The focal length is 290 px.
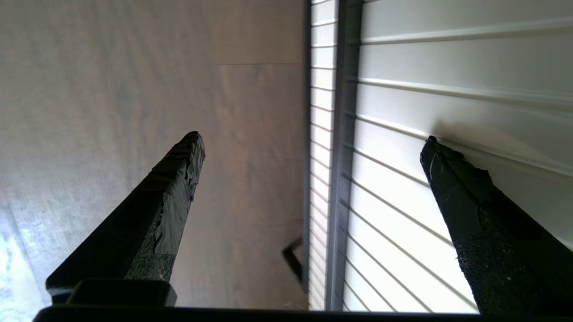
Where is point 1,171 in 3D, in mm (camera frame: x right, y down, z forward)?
(-334, 10, 332)

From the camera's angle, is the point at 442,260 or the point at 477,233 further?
the point at 442,260

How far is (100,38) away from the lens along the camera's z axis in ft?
1.088

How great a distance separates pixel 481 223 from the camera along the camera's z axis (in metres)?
0.086

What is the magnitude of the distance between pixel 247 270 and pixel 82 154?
0.316 metres

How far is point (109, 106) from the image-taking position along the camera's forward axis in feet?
1.166

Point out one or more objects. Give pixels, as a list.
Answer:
- dark handle strip (344, 133)

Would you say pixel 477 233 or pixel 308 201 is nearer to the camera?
pixel 477 233

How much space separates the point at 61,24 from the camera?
12.39 inches

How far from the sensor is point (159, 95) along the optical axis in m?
0.373

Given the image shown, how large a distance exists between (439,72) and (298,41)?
0.323 m

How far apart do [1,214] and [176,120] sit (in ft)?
0.764

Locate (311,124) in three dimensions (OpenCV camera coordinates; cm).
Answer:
(2.8, -4.6, 34.5)

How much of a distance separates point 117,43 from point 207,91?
0.116 meters

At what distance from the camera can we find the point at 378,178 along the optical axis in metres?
0.189

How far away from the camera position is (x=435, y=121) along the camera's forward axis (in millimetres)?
136

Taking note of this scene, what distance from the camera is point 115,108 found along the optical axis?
359mm
